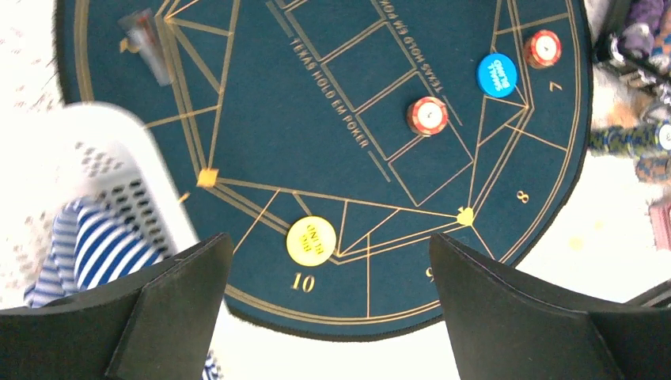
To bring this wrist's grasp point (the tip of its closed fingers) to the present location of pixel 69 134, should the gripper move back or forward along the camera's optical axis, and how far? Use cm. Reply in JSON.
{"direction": "forward", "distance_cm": 8.1}

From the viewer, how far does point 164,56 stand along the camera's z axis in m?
0.322

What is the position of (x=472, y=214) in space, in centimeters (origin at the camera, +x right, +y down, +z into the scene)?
(15.9, 2.5, 39.8)

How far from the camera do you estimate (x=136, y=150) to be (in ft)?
0.751

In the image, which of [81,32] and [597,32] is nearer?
[81,32]

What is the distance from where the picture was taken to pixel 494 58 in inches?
15.42

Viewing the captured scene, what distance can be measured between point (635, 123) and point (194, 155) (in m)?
0.558

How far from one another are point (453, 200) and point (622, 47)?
270mm

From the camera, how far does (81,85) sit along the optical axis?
0.309m

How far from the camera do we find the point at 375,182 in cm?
37.2

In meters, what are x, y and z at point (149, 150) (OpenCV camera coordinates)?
(-0.127, -0.029, 0.229)

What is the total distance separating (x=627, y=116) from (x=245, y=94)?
0.492 meters

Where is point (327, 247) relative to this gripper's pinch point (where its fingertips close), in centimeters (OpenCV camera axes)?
(-0.8, 3.8, 20.8)

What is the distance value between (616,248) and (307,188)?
1.391 feet

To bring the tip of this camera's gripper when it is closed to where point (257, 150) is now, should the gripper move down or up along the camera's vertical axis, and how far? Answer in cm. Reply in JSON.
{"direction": "up", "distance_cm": 6.2}

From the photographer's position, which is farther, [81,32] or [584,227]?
[584,227]

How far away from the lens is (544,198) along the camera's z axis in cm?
41.8

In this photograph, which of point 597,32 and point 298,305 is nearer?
point 298,305

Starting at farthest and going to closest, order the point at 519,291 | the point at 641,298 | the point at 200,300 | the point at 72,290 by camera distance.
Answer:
the point at 641,298
the point at 72,290
the point at 200,300
the point at 519,291

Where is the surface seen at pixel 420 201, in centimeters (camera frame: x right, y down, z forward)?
(9.4, 0.9, 38.4)

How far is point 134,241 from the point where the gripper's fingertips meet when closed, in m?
0.209

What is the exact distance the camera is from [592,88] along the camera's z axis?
0.429 m

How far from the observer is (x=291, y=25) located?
1.139ft

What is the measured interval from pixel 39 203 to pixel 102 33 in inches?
6.48

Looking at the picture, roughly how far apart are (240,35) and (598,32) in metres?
0.445

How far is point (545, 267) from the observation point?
0.428 meters

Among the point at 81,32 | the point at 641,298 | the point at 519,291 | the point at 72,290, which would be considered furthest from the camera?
the point at 641,298
